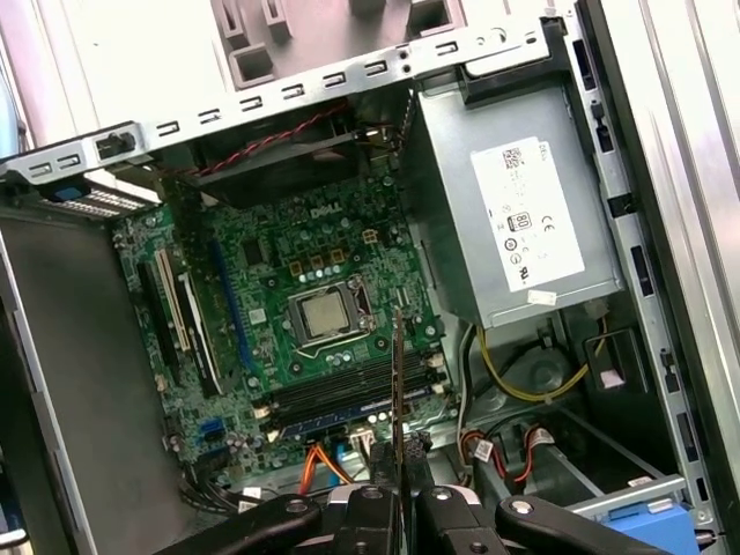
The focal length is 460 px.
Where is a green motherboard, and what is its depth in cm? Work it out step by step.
Location: (266, 303)
Edges: (146, 345), (421, 273)
Apparent span = sqrt((421 - 146)**2 + (345 - 273)**2) = 284 px
Actual span ~ 24.1 cm
Distance from the camera = focal length * actual span / apparent span = 460 * 24.1 / 284 = 39.0 cm
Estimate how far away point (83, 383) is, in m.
0.303
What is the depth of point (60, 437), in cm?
23.9
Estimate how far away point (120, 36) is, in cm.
39.5
